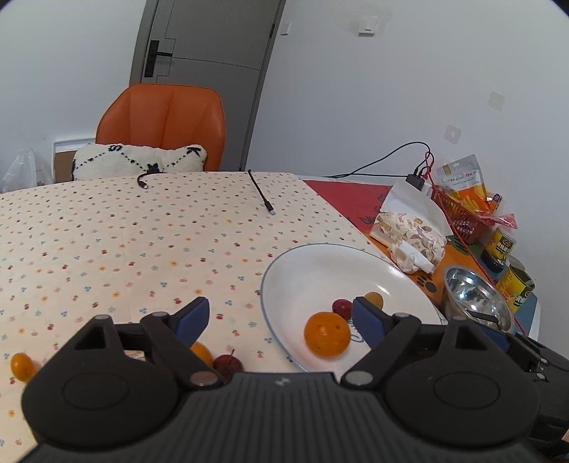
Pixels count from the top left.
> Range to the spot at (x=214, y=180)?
51.4 centimetres
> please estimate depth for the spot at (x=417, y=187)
61.6 centimetres
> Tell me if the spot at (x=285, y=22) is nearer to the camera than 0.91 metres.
nope
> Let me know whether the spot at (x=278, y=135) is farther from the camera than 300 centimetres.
nope
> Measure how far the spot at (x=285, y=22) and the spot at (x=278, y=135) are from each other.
82.4 centimetres
